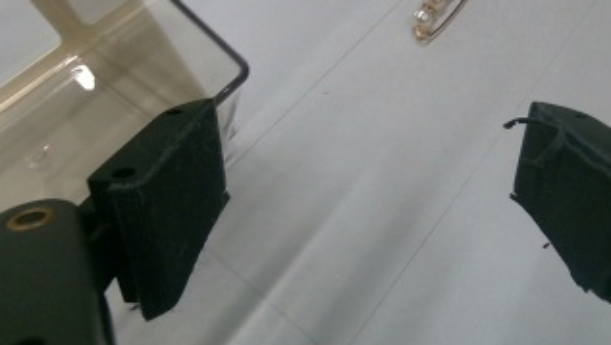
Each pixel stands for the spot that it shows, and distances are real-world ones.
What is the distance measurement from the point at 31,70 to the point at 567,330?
0.980 feet

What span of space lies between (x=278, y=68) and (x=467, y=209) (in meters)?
0.12

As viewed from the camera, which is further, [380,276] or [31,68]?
[31,68]

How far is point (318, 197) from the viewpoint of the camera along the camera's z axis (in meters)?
0.18

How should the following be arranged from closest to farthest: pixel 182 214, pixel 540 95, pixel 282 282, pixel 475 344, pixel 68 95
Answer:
pixel 182 214 < pixel 475 344 < pixel 282 282 < pixel 540 95 < pixel 68 95

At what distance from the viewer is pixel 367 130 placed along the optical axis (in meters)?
0.20

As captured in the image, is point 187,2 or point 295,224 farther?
point 187,2

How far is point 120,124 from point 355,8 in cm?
14.5

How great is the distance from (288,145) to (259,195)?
0.093 ft

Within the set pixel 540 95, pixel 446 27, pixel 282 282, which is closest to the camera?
pixel 282 282

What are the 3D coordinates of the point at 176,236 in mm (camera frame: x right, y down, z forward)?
(-25, 13, 86)

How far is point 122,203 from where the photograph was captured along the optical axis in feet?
0.24

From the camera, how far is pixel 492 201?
16.9cm

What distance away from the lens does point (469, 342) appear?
0.14 metres

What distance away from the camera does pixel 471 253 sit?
16.0 centimetres

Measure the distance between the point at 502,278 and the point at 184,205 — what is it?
0.405ft

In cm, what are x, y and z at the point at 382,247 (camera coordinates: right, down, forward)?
(3.1, 3.0, 16.7)

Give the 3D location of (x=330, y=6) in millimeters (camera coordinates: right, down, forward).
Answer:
(15, -98, 244)

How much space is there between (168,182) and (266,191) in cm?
10.6

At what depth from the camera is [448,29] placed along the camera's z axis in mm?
222

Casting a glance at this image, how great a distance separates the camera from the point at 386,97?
0.672 feet

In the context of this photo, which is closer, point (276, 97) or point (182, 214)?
point (182, 214)

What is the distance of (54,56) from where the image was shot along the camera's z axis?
256 millimetres
